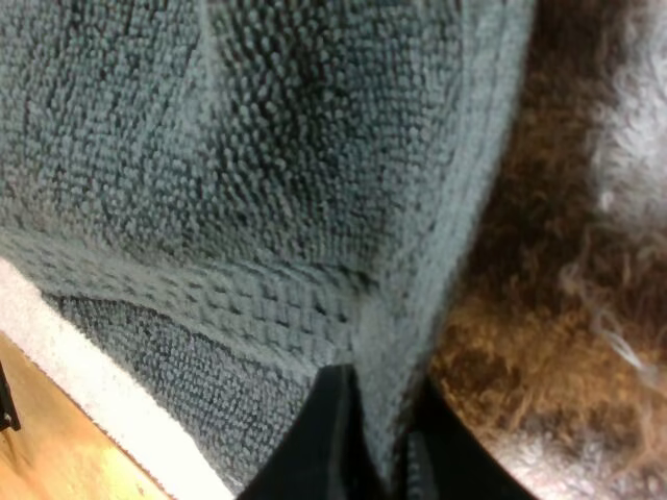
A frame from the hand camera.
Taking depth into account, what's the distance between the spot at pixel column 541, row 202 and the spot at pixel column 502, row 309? Estimated: 0.018 m.
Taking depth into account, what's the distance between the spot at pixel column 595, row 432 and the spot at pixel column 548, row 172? Estimated: 0.046 m.
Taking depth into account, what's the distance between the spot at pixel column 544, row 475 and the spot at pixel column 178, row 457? Estimated: 0.166 m.
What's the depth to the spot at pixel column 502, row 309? The spot at pixel column 502, row 309 sits about 0.105 m away.
